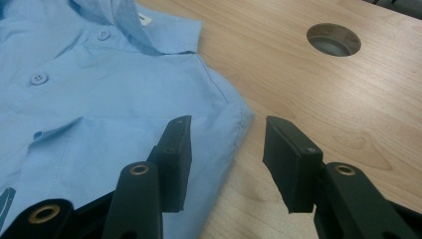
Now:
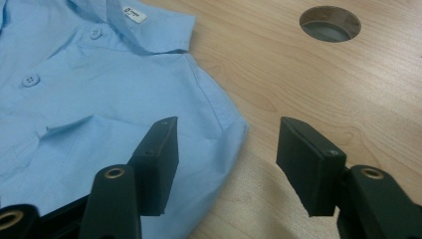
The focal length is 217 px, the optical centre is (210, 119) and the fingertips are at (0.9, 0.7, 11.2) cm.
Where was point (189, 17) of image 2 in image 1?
[196, 22]
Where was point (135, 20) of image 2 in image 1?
[142, 23]
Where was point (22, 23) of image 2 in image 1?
[22, 23]
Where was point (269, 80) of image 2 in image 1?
[285, 89]
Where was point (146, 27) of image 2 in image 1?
[155, 30]
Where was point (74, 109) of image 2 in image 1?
[87, 107]
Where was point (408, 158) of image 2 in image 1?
[414, 161]
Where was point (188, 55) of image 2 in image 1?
[199, 55]
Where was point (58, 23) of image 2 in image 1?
[61, 24]
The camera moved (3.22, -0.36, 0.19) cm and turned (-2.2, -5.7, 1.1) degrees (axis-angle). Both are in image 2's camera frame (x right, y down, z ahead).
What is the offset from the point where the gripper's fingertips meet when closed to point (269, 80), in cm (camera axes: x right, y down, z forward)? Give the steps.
Same point in image 1: (285, 89)
Lens distortion: small
Corrected for the turn = (285, 89) rotated by (2.2, 5.7, -1.1) degrees = (310, 77)
Parallax in x = 310 - 269 = 41 px
Pixels from centre = 310 - 210 = 100 px
Depth = (focal length · move right - pixels from centre · move ahead) / parallax = (217 · 3.22 - 100 · 0.19) / 41 = (698.74 - 19) / 41 = 679.74 / 41 = 16.6 cm
Right of the camera = (x - centre x) · depth / focal length = (269 - 210) · 16.6 / 217 = 4.5 cm
Down from the camera = (y - centre y) · depth / focal length = (80 - 119) · 16.6 / 217 = -3.0 cm
Offset = (right, down, depth) - fingertips = (4.5, -3.0, 16.6) - (0.9, 0.7, 11.2) = (3.6, -3.7, 5.4) cm
Between the fingers? no
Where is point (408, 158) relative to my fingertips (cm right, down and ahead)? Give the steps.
Same point in image 1: (414, 161)
Lens distortion: small
Corrected for the turn = (414, 161) rotated by (2.2, 5.7, -1.1) degrees = (458, 152)
Parallax in x = 458 - 408 = 50 px
Pixels from centre = 458 - 210 = 248 px
Depth = (focal length · move right - pixels from centre · move ahead) / parallax = (217 · 3.22 - 248 · 0.19) / 50 = (698.74 - 47.12) / 50 = 651.62 / 50 = 13.0 cm
Right of the camera ≈ 12.0 cm
Down from the camera ≈ 2.4 cm
Offset = (right, down, depth) - fingertips = (12.0, 2.4, 13.0) - (0.9, 0.7, 11.2) = (11.1, 1.7, 1.8) cm
Between the fingers? no
